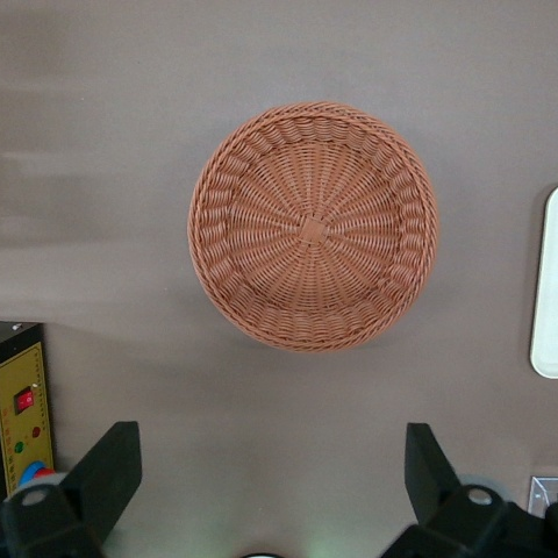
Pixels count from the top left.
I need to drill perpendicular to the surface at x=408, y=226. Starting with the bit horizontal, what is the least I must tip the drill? 37 degrees
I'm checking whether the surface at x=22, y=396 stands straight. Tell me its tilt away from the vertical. 1 degree
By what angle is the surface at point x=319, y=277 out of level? 1 degree
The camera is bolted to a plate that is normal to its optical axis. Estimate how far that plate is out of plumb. 78 degrees
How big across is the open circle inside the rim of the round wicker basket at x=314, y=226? 274 millimeters
